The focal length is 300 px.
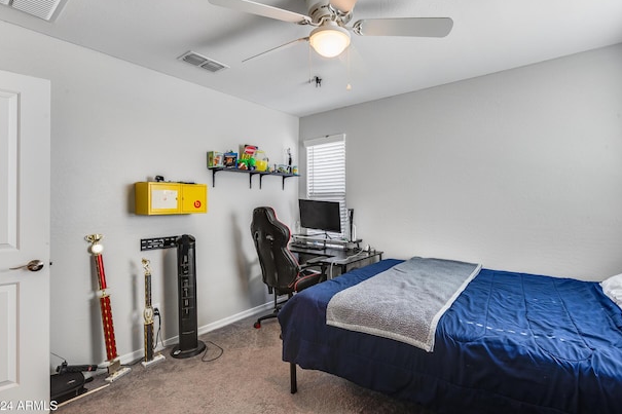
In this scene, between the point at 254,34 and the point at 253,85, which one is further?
the point at 253,85

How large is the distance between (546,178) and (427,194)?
1.02m

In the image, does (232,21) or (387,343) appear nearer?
(387,343)

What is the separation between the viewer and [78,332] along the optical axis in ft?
7.63

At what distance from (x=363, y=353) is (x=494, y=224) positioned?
1934 mm

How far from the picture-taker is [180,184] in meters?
2.81

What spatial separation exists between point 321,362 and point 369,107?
2883 mm

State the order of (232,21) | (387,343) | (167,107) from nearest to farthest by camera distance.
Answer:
(387,343), (232,21), (167,107)

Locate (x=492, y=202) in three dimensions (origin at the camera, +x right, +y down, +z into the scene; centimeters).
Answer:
(173, -4, 286)

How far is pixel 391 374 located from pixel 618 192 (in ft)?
7.58

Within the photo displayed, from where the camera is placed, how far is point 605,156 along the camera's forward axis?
238 centimetres

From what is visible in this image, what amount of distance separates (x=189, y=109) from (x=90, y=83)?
0.84 metres

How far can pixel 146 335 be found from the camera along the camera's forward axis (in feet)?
8.34

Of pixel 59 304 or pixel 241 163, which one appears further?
pixel 241 163

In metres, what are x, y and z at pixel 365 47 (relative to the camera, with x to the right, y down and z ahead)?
(0.43, -1.27, 2.40)

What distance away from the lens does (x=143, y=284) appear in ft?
8.90

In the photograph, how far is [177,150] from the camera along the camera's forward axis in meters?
2.97

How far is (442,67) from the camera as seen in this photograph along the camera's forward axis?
8.99 feet

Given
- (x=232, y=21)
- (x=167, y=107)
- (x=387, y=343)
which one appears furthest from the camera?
(x=167, y=107)

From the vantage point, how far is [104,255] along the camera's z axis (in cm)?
249

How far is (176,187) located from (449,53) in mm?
2641

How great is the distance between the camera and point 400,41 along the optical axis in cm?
231

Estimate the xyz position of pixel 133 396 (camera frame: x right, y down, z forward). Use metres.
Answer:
(-1.24, 1.32, 2.12)
